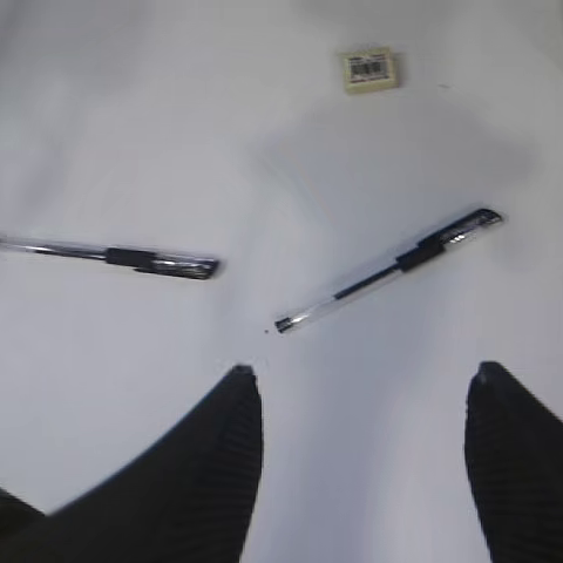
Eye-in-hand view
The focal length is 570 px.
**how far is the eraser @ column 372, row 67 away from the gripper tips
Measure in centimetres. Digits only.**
27.5

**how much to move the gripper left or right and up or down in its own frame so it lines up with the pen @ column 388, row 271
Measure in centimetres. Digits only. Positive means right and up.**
(2.1, -7.7)

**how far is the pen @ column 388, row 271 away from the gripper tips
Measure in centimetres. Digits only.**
22.8

